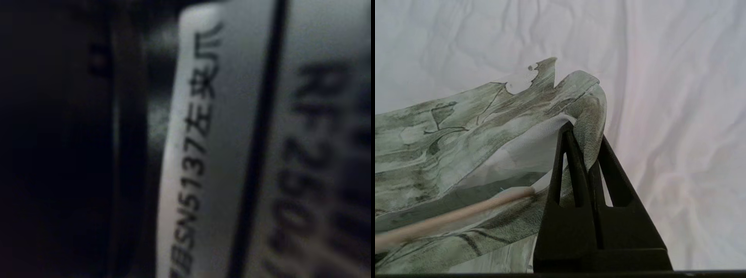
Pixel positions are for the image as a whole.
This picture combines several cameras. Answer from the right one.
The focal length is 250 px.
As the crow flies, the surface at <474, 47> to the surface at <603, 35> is 0.211 meters.
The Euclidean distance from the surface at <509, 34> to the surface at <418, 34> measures 0.193 meters.
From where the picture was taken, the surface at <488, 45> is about 0.394 meters away.
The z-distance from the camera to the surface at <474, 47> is 0.404 meters.
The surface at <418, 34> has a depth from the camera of 0.448 meters.
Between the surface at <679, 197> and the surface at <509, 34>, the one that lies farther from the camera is the surface at <509, 34>.
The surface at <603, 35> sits 0.324 meters from the camera.
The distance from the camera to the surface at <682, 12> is 0.286 meters.
